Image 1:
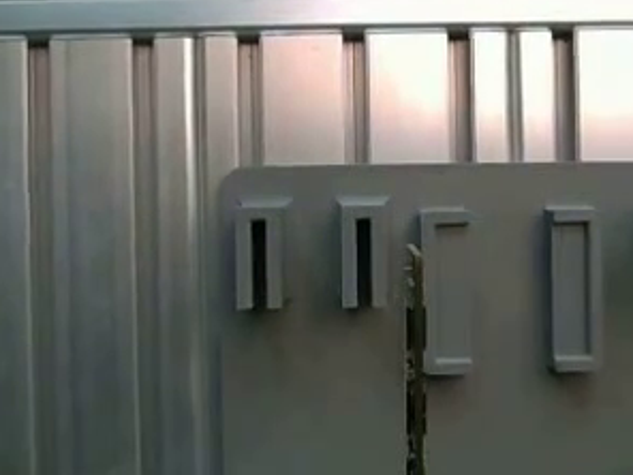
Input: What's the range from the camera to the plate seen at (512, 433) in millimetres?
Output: About 314 millimetres.
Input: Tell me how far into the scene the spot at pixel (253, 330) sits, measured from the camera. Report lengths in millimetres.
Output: About 315 millimetres.
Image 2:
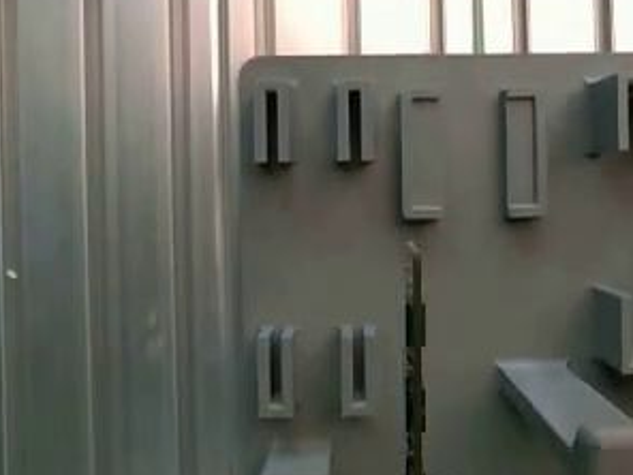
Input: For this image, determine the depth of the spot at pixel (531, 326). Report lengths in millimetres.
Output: About 386 millimetres.
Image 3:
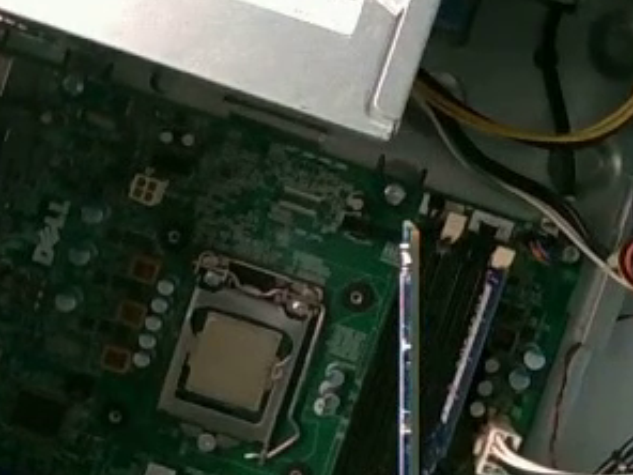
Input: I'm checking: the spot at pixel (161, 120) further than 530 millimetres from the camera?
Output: Nope.
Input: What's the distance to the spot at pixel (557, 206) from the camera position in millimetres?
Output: About 325 millimetres.
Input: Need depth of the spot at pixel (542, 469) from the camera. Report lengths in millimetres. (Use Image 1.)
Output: About 315 millimetres.
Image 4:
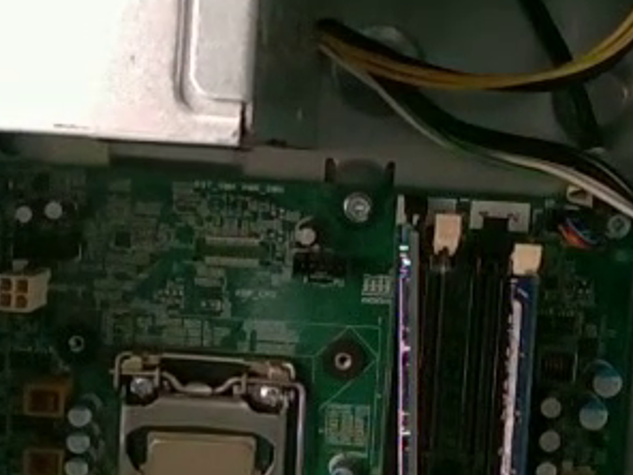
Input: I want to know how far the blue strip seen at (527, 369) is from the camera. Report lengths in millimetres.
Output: About 220 millimetres.
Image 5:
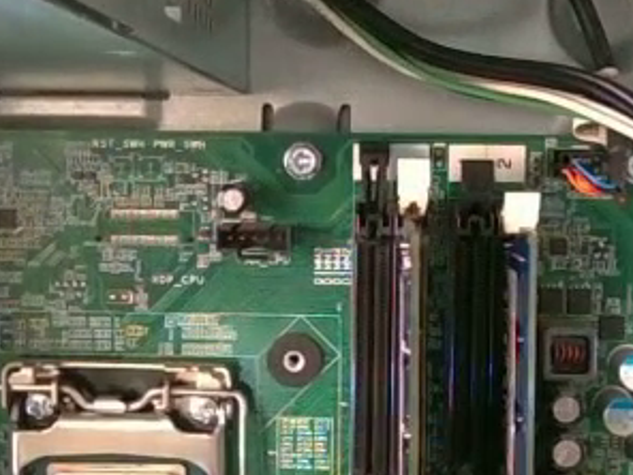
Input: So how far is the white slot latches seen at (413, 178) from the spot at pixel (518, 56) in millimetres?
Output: About 43 millimetres.
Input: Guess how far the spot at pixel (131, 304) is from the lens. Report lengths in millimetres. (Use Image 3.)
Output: About 331 millimetres.
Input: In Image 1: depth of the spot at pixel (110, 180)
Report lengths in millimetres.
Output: About 318 millimetres.
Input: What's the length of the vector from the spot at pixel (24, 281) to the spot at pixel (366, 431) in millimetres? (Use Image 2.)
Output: About 171 millimetres.
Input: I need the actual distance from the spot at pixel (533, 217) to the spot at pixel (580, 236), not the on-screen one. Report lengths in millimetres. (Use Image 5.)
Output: About 25 millimetres.
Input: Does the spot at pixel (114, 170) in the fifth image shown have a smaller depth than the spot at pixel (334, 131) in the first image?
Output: Yep.
